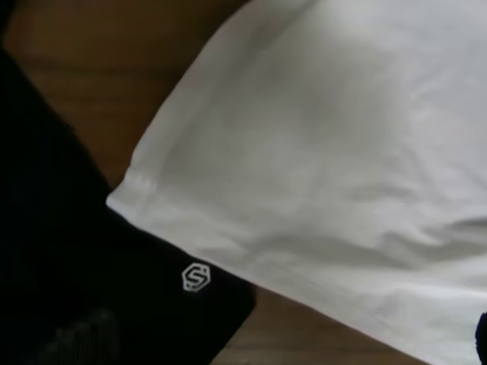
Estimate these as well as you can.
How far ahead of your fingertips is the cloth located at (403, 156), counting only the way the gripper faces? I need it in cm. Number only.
18.4
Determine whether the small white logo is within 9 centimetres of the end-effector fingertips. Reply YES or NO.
NO
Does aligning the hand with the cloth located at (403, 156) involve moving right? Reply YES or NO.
YES
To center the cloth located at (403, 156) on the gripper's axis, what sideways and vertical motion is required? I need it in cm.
right 7.4 and down 2.5
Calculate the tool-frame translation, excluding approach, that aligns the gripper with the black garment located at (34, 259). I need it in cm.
left 15.6 and down 6.2
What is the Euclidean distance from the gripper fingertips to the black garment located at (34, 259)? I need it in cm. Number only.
20.1
